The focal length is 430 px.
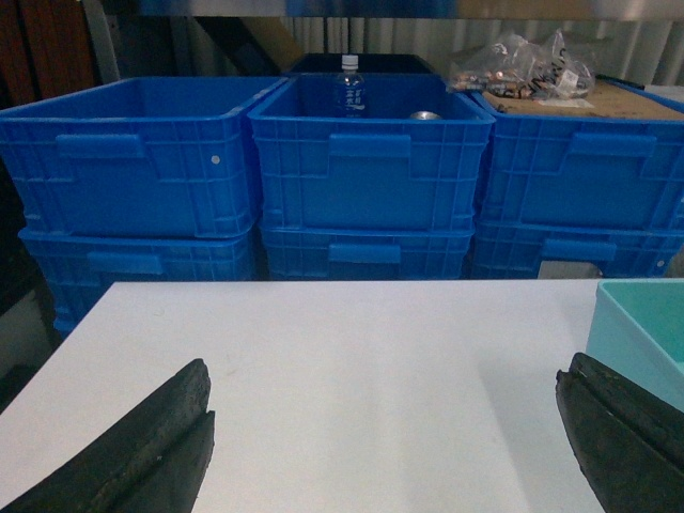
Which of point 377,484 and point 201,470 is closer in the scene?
point 201,470

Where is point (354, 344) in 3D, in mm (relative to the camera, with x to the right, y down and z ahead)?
(3, 88, 489)

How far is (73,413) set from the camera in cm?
40.3

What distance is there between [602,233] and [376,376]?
1.406ft

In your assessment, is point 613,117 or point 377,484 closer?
point 377,484

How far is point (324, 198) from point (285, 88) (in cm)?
27.9

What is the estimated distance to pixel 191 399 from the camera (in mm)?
90

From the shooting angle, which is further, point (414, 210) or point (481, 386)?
point (414, 210)

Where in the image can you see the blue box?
(641, 322)

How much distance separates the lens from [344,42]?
1.873 m

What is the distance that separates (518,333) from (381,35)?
1787 mm

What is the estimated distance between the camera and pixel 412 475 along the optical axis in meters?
0.348

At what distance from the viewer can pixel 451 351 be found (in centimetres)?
48.0

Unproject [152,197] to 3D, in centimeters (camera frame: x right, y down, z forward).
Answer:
(-25.8, -9.1, 55.8)

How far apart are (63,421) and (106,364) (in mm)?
75

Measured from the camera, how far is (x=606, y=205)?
0.625 m

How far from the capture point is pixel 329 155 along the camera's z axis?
1.847ft

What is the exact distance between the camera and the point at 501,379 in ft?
1.446
